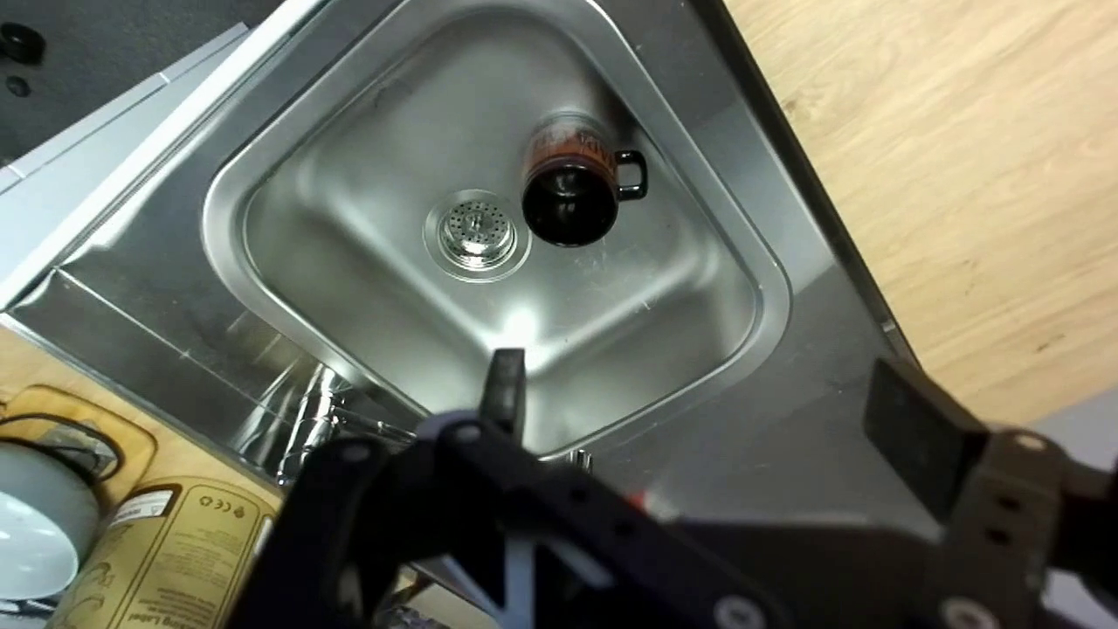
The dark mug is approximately 3.9 in in width.
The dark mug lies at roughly 22.6 in from the camera.
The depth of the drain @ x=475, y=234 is 27.9 in.
